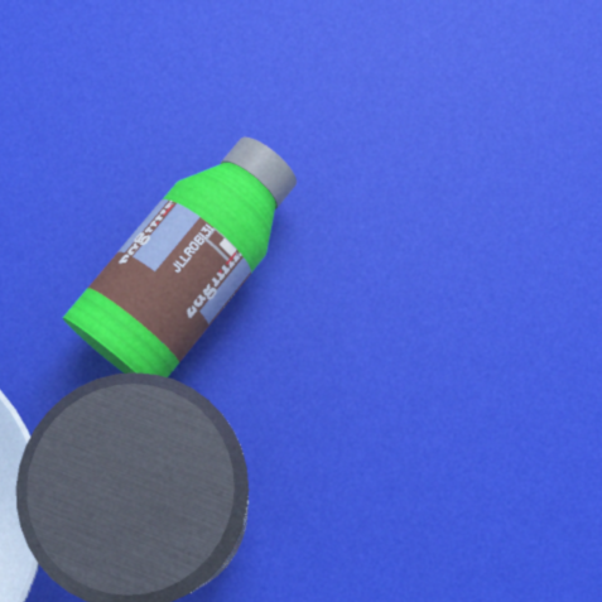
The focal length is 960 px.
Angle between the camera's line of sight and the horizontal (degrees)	75°
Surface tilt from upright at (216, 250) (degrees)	61°
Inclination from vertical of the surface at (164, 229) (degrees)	65°
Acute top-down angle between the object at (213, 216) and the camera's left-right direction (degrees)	53°
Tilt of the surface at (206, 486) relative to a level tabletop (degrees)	0°
